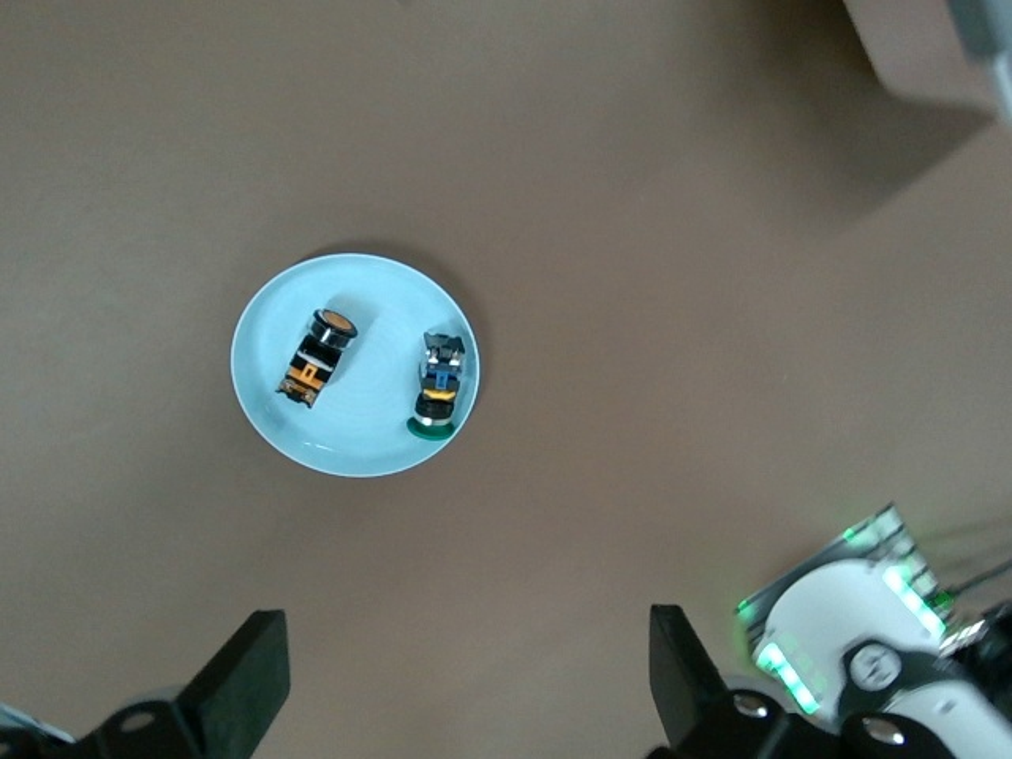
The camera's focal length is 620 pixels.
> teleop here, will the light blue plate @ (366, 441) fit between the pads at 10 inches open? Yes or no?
Yes.
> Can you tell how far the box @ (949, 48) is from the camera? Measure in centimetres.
33.2 centimetres.
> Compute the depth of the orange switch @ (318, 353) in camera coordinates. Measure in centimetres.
44.0 centimetres.
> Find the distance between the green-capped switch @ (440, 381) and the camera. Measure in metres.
0.460 metres.
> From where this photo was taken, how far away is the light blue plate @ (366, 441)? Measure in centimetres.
51.0 centimetres.
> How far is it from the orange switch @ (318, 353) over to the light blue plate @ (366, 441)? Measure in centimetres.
10.0 centimetres.
